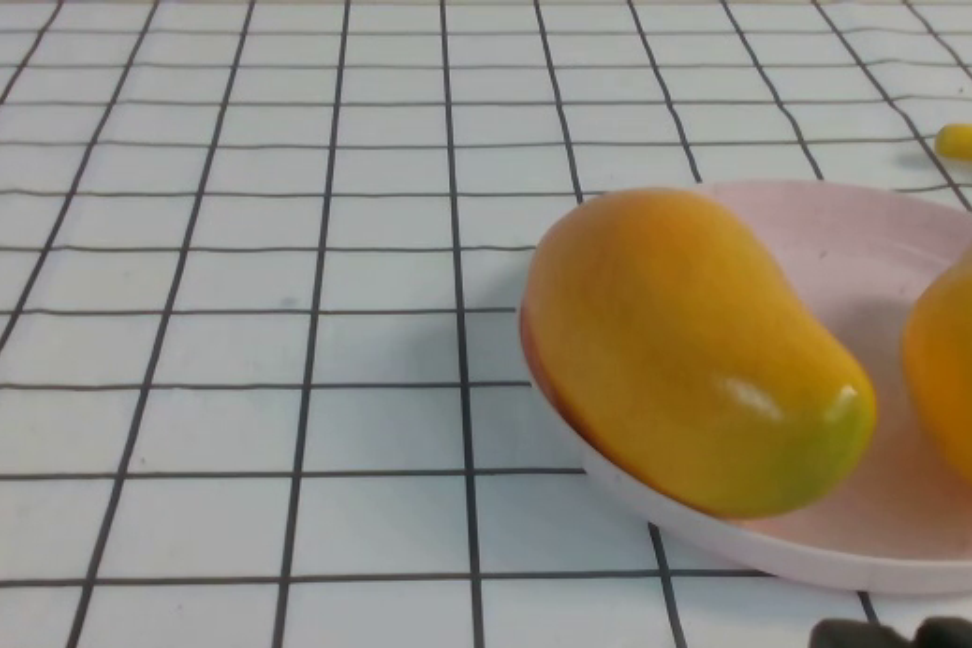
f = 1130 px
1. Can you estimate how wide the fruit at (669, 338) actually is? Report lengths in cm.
~6.2 centimetres
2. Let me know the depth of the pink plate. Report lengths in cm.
~29.8 centimetres
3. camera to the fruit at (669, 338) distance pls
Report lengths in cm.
~26.9 centimetres
